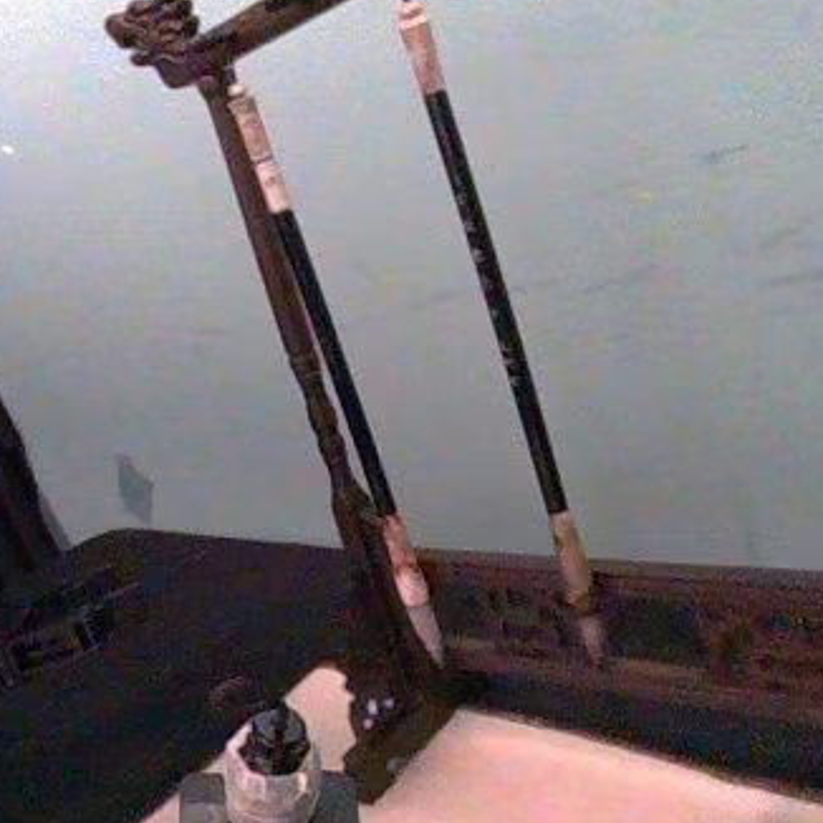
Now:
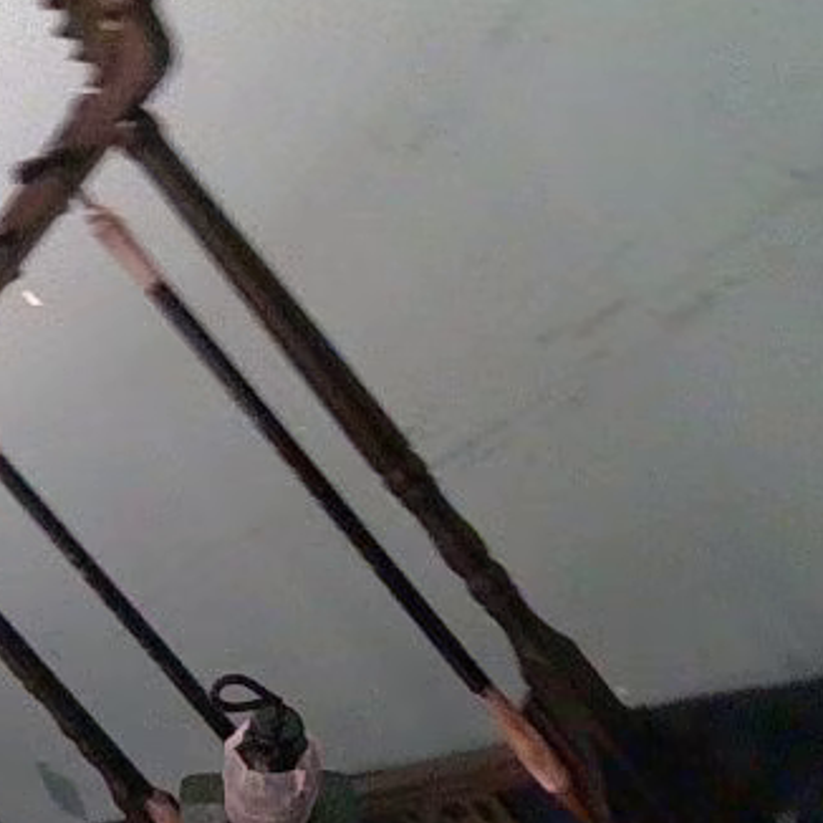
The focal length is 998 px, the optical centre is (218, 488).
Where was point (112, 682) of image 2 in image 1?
[252, 400]
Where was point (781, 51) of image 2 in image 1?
out of view
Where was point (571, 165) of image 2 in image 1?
out of view
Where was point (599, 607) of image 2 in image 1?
out of view
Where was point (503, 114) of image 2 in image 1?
out of view
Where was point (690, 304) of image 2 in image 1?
out of view
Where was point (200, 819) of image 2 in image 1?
on the gripper
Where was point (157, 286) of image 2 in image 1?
out of view
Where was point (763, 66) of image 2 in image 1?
out of view
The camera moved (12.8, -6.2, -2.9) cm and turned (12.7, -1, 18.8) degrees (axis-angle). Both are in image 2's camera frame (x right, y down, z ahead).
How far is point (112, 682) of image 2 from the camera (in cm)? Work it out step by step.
Same point in image 1: (252, 400)
Lens distortion: small
Corrected for the turn = (252, 400) rotated by (-12.7, 1, -18.8) degrees = (275, 609)
Disparity in x = 275 - 112 = 163 px
Pixels from centre = 275 - 218 = 57 px
Depth = (focal length * move right - pixels from centre * move ahead) / disparity = (998 * 12.8 - 57 * (-2.9)) / 163 = (12774.4 - (-165.3)) / 163 = 12939.7 / 163 = 79.4 cm
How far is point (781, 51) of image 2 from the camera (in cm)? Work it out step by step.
Same point in image 1: out of view, so can't triangulate
Estimated depth ~ 30.4 cm
